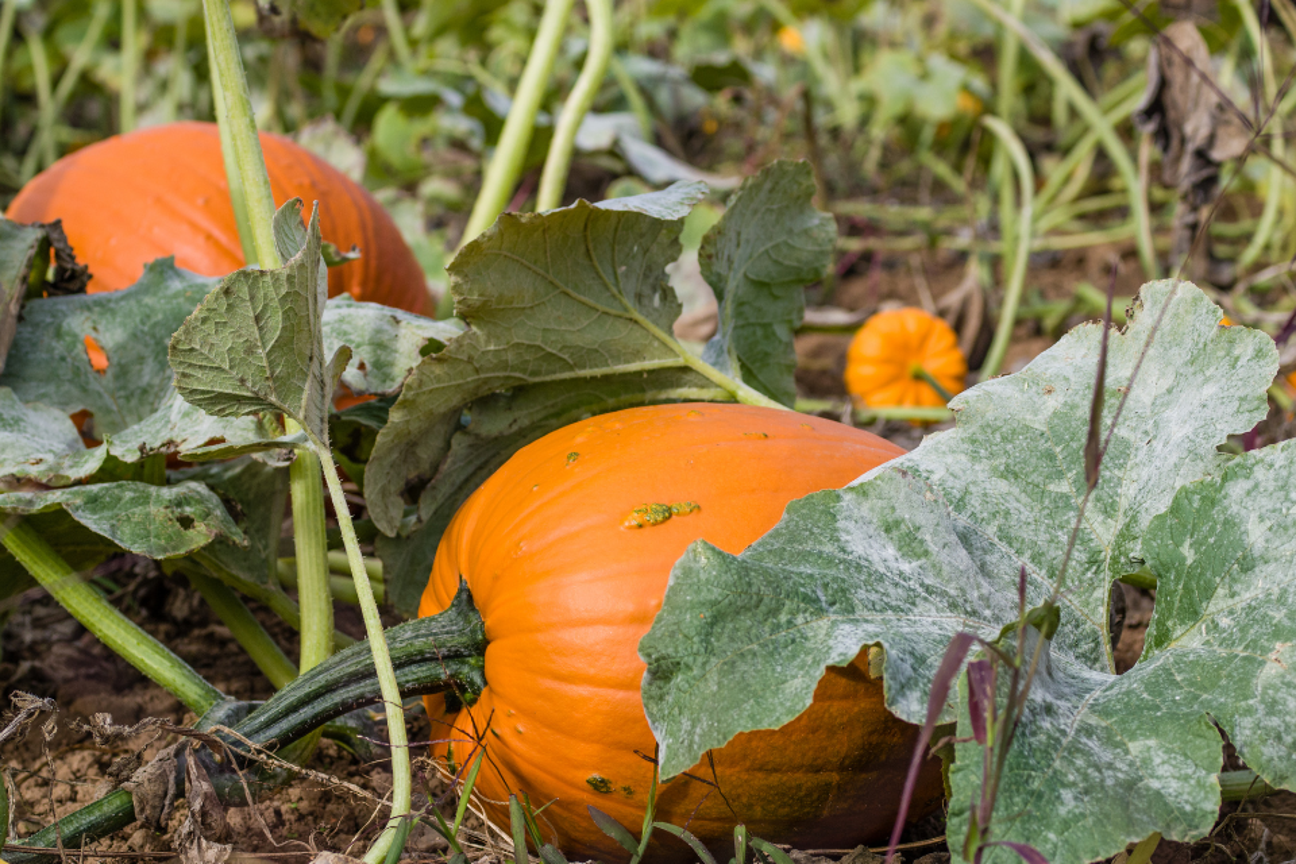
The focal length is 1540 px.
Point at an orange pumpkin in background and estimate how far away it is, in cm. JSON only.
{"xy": [905, 361], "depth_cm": 145.8}
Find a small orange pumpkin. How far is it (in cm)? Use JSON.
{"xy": [197, 212], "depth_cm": 109.1}
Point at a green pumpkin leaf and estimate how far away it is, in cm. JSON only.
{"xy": [587, 334], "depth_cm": 85.6}
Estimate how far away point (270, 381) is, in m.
0.733
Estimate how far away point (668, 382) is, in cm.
89.9
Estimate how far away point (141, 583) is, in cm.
99.7
